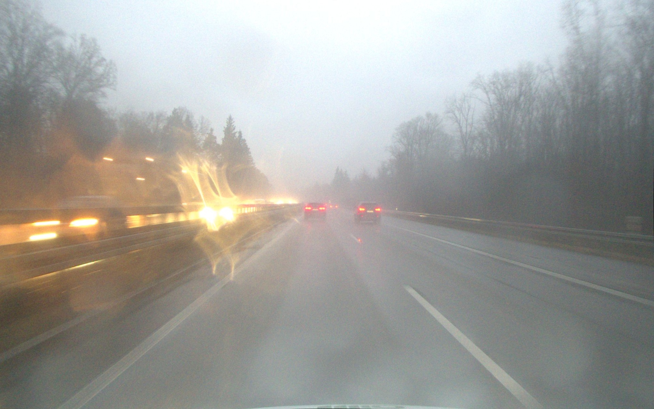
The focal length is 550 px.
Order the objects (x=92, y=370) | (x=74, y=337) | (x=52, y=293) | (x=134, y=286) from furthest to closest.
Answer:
(x=134, y=286)
(x=52, y=293)
(x=74, y=337)
(x=92, y=370)

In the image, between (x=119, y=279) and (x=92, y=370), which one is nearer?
(x=92, y=370)

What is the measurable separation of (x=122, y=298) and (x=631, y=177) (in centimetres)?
1590

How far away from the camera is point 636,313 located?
26.5 feet

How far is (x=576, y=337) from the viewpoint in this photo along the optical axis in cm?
649

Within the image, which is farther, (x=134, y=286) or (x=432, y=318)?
(x=134, y=286)

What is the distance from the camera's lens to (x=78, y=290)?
7.85 m

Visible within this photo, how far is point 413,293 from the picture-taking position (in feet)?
31.4

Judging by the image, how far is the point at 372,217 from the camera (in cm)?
4203

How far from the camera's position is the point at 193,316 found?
7.43 m

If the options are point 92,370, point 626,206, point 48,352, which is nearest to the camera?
point 92,370

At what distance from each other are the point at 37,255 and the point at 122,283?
4.37 feet

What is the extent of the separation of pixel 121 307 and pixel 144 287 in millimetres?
1222

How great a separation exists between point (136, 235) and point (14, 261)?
458 cm

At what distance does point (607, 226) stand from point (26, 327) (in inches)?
672

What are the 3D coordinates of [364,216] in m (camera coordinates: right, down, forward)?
(2.48, 1.09, 41.91)

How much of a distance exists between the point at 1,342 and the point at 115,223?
4575 millimetres

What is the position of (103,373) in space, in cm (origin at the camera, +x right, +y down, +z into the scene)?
(-209, 150, 502)

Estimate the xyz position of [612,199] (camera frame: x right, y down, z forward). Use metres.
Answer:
(9.00, -0.04, 17.65)

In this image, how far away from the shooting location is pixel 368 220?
42.0 metres

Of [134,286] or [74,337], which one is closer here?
[74,337]

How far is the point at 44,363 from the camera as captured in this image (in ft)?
17.4

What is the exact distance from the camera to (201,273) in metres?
11.7
